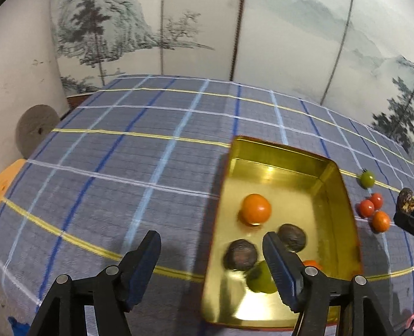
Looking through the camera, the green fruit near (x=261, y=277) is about 14.6 centimeters away.
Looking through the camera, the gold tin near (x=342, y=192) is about 21.1 centimeters away.
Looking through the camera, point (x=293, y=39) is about 62.4 centimeters away.
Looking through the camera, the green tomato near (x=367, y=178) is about 26.3 centimeters away.
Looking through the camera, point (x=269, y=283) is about 14.1 centimeters away.
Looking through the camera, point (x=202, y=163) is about 28.5 centimeters away.
